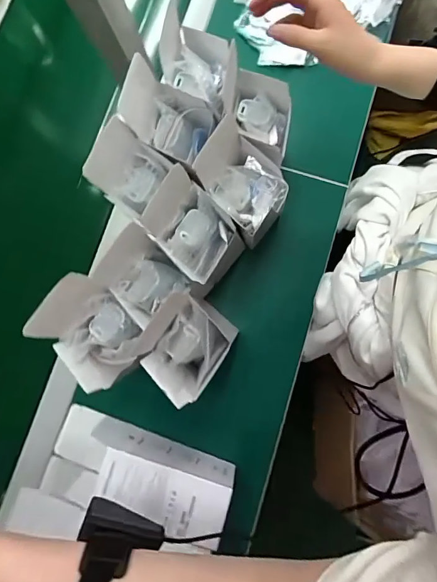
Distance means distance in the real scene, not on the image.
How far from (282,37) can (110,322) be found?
336 mm

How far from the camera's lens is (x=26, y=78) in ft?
2.594

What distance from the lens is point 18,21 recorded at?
74.3 cm

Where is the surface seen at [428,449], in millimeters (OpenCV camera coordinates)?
(120, 87, 239)

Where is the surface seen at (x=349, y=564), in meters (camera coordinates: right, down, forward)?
(0.082, 0.166, 0.274)

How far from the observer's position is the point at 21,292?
77.4cm

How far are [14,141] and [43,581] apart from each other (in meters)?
0.767

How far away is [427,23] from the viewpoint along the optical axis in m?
0.914

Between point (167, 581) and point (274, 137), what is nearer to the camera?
point (167, 581)

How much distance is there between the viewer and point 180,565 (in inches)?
13.38

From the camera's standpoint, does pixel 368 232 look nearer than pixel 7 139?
Yes

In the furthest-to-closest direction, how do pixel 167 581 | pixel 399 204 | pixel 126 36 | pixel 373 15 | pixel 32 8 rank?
1. pixel 32 8
2. pixel 373 15
3. pixel 399 204
4. pixel 126 36
5. pixel 167 581

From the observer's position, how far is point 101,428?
56.5cm

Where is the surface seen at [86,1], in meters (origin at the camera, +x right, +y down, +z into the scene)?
(-0.122, -0.268, 0.337)

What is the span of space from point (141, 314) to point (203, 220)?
126 mm

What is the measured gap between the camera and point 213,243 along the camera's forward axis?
47.3 centimetres

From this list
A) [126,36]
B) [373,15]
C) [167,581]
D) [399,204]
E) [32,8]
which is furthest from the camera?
[32,8]

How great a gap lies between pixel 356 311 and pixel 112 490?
373 mm

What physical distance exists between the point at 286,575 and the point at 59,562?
16.6cm

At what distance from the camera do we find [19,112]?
802 millimetres

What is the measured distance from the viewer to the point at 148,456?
0.543m

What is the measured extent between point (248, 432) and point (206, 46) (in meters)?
0.522
